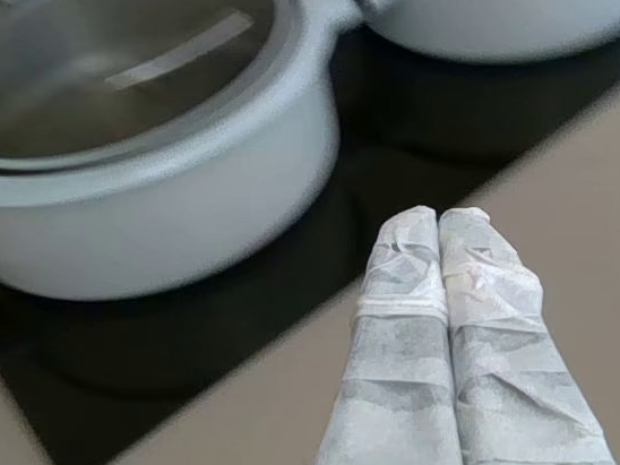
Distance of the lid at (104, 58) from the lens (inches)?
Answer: Its depth is about 27.9 in.
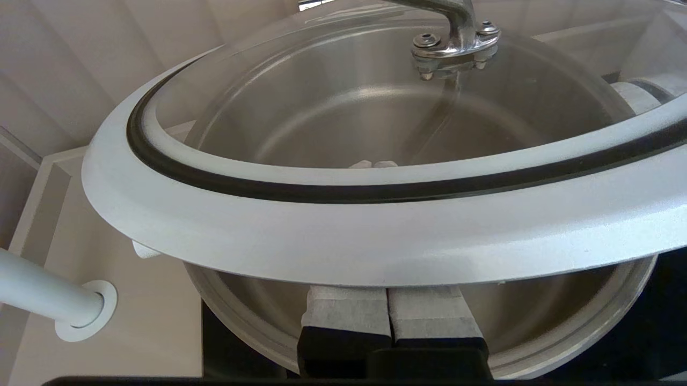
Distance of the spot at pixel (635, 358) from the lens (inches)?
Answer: Its depth is about 10.4 in.
